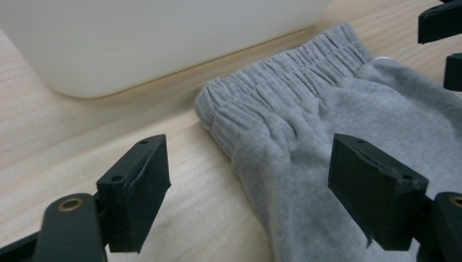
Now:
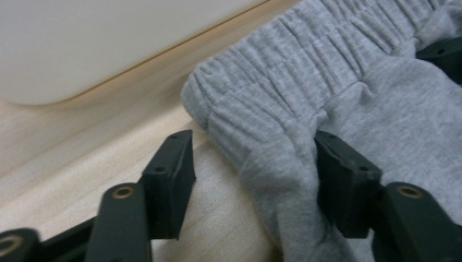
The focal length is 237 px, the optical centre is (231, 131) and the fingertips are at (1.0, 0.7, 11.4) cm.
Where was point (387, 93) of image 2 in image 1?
[335, 110]
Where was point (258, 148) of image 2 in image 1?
[245, 132]
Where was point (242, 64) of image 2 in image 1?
[238, 83]
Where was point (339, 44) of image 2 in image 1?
[301, 77]
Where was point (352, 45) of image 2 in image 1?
[309, 78]
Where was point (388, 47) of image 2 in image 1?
[333, 82]
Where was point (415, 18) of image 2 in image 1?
[352, 67]
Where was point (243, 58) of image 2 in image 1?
[239, 79]
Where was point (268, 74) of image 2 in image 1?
[256, 88]
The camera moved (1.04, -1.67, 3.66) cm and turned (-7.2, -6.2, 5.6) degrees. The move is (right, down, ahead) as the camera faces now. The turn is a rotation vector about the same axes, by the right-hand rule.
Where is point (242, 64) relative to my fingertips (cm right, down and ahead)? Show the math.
Same point in image 1: (238, 83)
Lens distortion: small
With the camera's turn undone = (238, 83) rotated by (7.2, 6.2, -5.6) degrees = (258, 49)
Disparity in x = 258 − 242 = 16 px
Pixels from centre = 258 − 231 = 27 px
Depth = (focal length × move right − pixels from centre × move ahead) / disparity = (237 × 1.04 − 27 × 3.66) / 16 = (246.48 − 98.82) / 16 = 147.66 / 16 = 9.2 cm
Right of the camera = (x − centre x) × depth / focal length = (242 − 231) × 9.2 / 237 = 0.4 cm
Down from the camera = (y − centre y) × depth / focal length = (64 − 131) × 9.2 / 237 = -2.6 cm
From the fingertips = (right, down, depth) − fingertips = (0.4, -2.6, 9.2) − (1.0, 0.7, 11.4) = (-0.6, -3.3, -2.2) cm
Between the fingers? no
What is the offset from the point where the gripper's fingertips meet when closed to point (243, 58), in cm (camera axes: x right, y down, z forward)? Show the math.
Same point in image 1: (239, 79)
Lens distortion: small
With the camera's turn undone = (239, 79) rotated by (7.2, 6.2, -5.6) degrees = (259, 44)
Disparity in x = 259 − 243 = 16 px
Pixels from centre = 259 − 231 = 28 px
Depth = (focal length × move right − pixels from centre × move ahead) / disparity = (237 × 1.04 − 28 × 3.66) / 16 = (246.48 − 102.48) / 16 = 144 / 16 = 9.0 cm
Right of the camera = (x − centre x) × depth / focal length = (243 − 231) × 9.0 / 237 = 0.5 cm
Down from the camera = (y − centre y) × depth / focal length = (58 − 131) × 9.0 / 237 = -2.8 cm
From the fingertips = (right, down, depth) − fingertips = (0.5, -2.8, 9.0) − (1.0, 0.7, 11.4) = (-0.5, -3.5, -2.4) cm
Between the fingers? no
